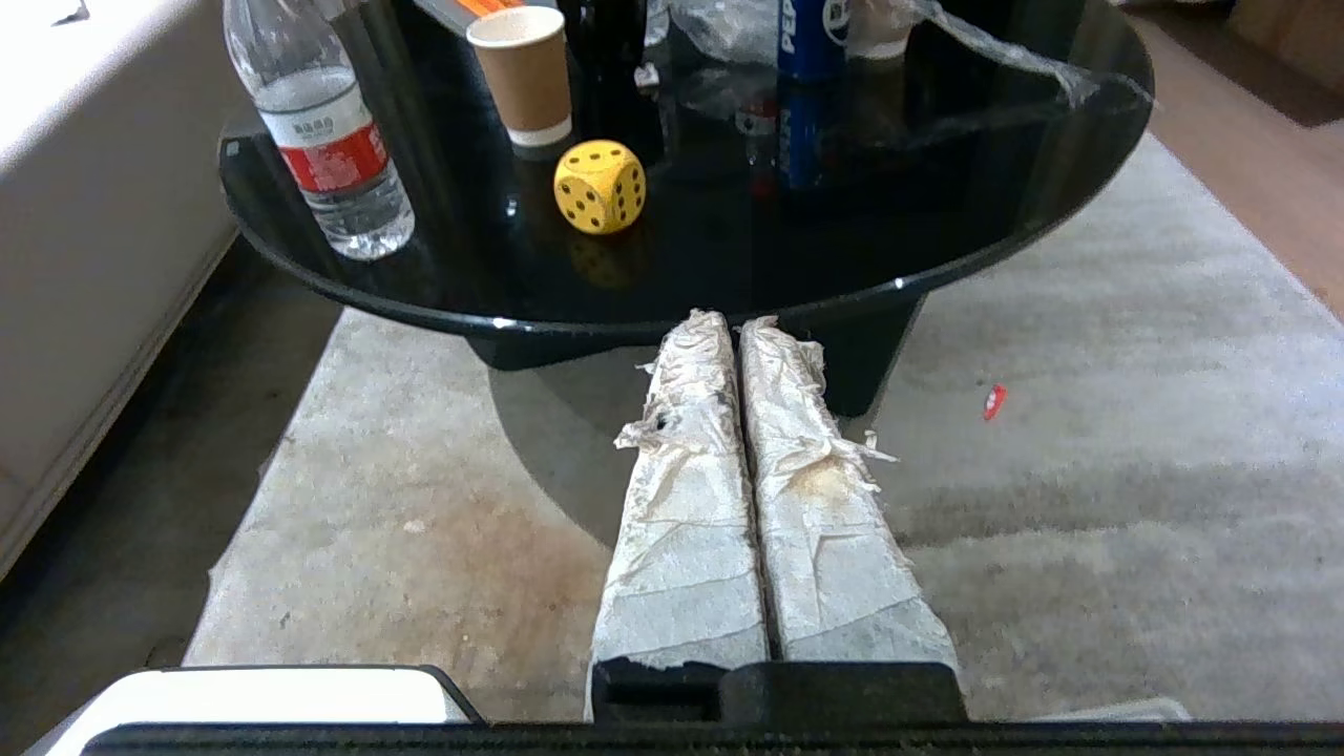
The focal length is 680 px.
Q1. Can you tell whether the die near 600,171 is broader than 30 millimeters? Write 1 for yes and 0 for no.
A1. 1

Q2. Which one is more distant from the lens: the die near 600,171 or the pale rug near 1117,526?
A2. The pale rug

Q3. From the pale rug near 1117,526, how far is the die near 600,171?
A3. 69.2 centimeters

